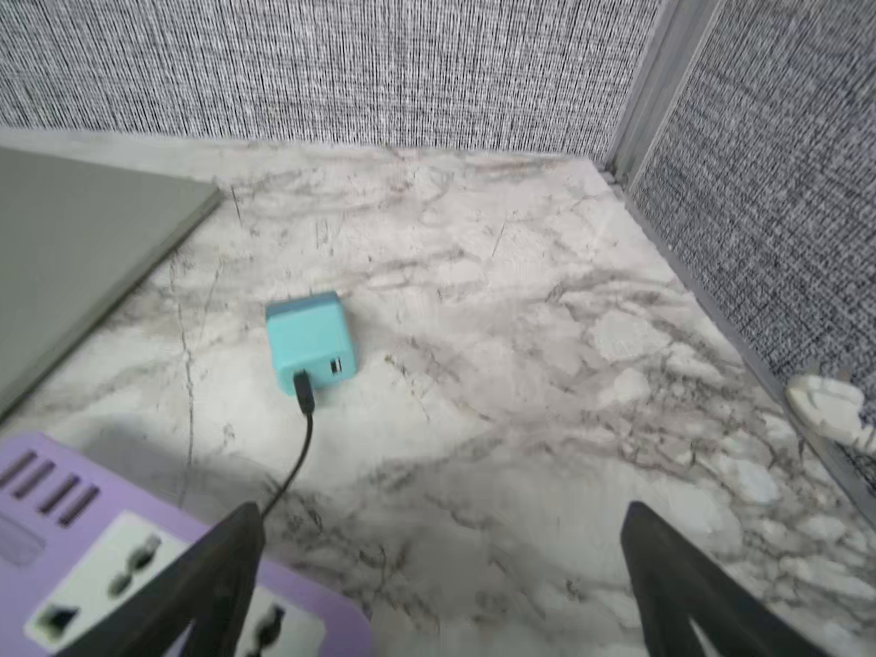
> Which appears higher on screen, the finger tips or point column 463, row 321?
point column 463, row 321
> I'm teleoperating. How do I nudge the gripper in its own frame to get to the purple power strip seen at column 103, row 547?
left by 0.12 metres, then down by 0.03 metres, then forward by 0.02 metres
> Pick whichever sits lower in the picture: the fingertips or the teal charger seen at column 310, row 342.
the fingertips
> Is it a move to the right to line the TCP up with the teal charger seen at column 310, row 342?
no
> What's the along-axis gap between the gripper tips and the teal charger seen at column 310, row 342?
around 0.10 metres
